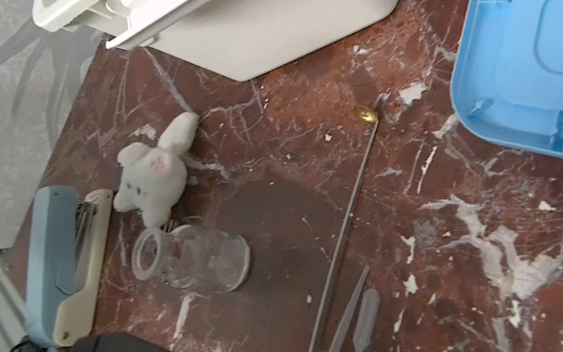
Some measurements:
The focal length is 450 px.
(1) How far does the spot at pixel (x=328, y=37) lie from the point of view of this shot?
Solution: Seen from the camera, the spot at pixel (x=328, y=37) lies at a depth of 36.2 cm.
(2) I'd like the distance from the camera to the spot at pixel (x=126, y=237).
Solution: The spot at pixel (x=126, y=237) is at a depth of 52.9 cm.
(3) What's the distance from my viewpoint to the spot at pixel (x=374, y=194)?
Solution: From the lens, the spot at pixel (x=374, y=194) is about 32.0 cm away.
